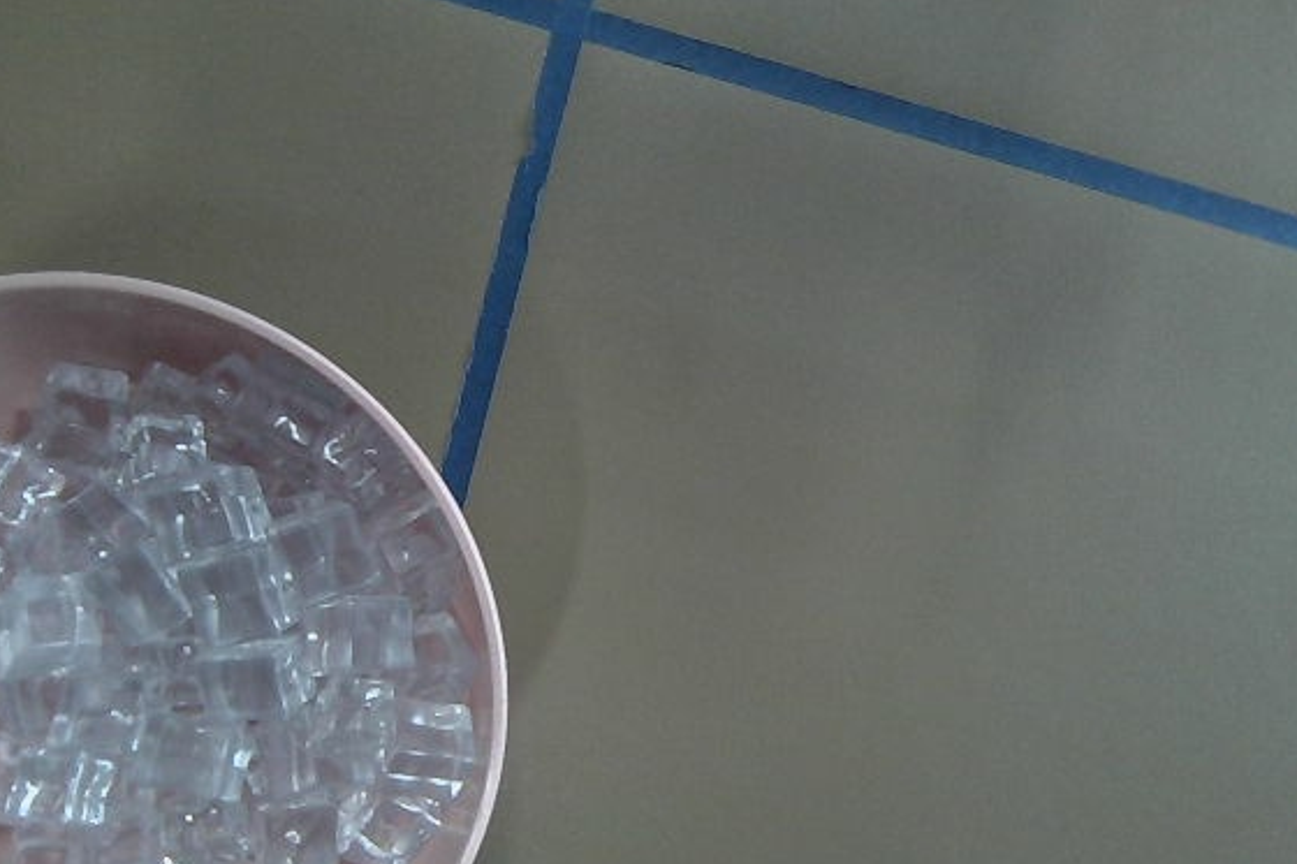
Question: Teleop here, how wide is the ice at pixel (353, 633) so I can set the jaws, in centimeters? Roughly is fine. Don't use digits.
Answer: two centimetres

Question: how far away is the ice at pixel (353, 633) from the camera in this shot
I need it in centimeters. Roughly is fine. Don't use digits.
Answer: thirty centimetres

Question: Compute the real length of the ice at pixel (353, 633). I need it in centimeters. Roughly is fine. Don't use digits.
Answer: three centimetres

